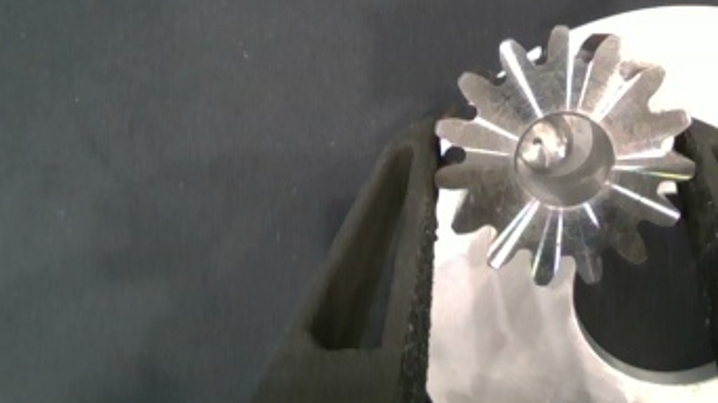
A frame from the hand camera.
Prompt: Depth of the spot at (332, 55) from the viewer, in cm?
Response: 17.4 cm

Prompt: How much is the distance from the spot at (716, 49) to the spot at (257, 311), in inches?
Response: 5.4 in

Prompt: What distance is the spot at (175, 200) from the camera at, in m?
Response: 0.194 m

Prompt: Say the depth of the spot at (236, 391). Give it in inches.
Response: 8.0 in

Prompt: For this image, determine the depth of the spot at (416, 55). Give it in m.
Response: 0.168 m

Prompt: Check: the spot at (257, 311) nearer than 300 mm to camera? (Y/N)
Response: Y

